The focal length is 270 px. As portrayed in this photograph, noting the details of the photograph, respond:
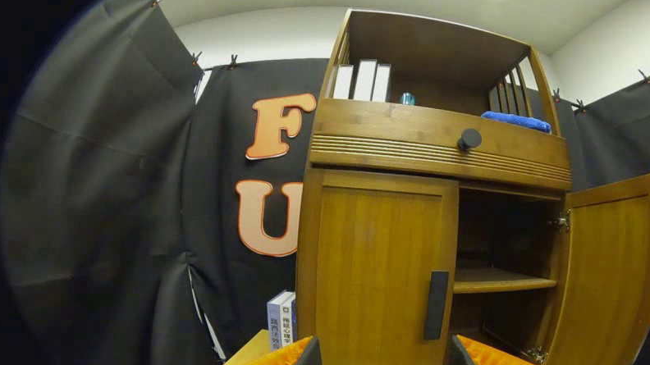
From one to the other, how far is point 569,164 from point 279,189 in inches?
37.89

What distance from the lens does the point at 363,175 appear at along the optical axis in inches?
17.94

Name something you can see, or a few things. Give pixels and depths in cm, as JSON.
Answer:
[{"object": "shoe cabinet", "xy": [430, 159], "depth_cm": 44.5}, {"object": "shelf", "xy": [500, 282], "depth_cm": 42.4}]

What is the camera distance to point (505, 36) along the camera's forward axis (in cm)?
57.9

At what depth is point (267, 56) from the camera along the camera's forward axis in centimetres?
124.4

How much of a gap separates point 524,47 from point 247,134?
113.0 cm

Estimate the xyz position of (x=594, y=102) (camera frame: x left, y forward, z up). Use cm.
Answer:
(-132.3, 75.3, 55.9)

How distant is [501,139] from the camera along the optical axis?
0.439m

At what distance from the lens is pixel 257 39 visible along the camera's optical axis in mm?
1298

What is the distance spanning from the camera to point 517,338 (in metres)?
0.443

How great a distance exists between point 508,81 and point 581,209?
0.689 m

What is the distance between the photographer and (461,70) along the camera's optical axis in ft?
2.703

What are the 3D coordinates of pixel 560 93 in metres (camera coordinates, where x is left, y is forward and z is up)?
(-1.320, 1.003, 0.679)

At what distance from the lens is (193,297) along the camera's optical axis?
918 mm

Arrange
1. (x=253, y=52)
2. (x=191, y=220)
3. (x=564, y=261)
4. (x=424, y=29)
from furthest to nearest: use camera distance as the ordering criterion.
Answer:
(x=253, y=52) > (x=191, y=220) > (x=424, y=29) > (x=564, y=261)

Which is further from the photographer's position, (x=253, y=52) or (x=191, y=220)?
(x=253, y=52)

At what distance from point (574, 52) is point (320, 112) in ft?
8.326

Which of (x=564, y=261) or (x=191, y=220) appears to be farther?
(x=191, y=220)
